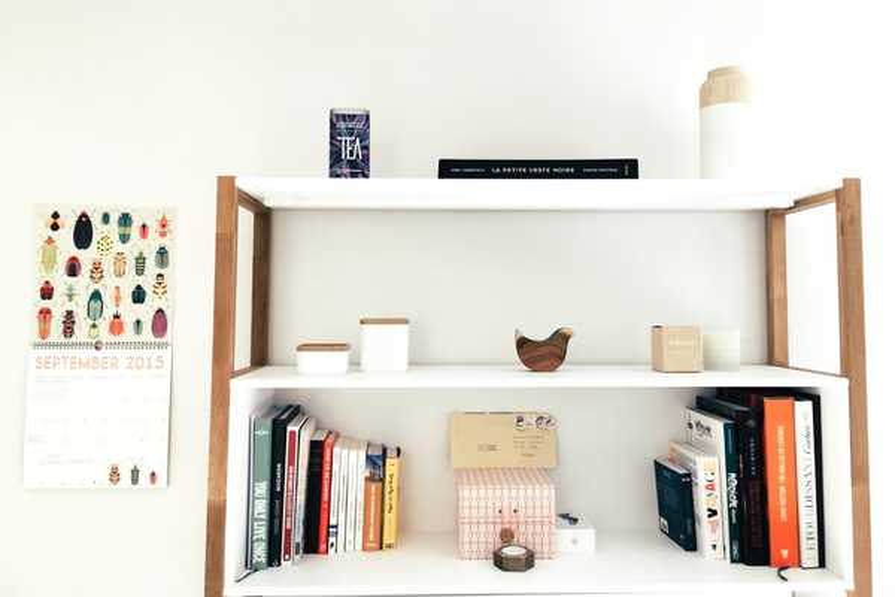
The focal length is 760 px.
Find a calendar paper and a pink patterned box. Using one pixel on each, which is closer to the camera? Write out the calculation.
Calendar paper: at (99, 349), depth ~ 156.6 cm
Pink patterned box: at (504, 511), depth ~ 141.6 cm
Compare the depths: 141.6 < 156.6
Answer: pink patterned box
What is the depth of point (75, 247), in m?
1.580
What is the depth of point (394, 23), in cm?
163.0
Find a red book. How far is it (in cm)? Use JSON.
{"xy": [780, 481], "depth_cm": 137.1}
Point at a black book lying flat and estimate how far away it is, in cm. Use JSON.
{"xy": [539, 169], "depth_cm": 139.1}
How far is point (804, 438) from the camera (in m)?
1.367
